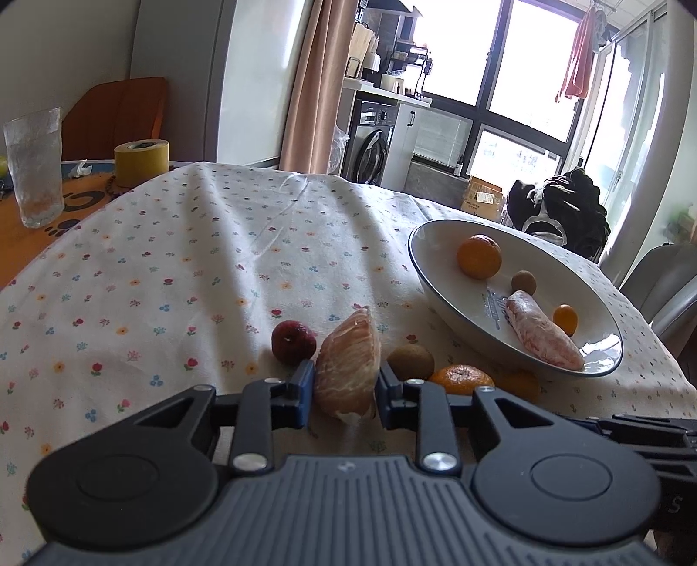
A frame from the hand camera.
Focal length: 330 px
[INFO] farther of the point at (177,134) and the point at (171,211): The point at (177,134).
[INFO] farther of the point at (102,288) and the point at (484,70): The point at (484,70).
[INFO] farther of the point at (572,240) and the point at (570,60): The point at (570,60).
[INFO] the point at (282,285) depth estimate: 0.226 m.
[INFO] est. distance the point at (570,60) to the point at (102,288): 2.431 m.
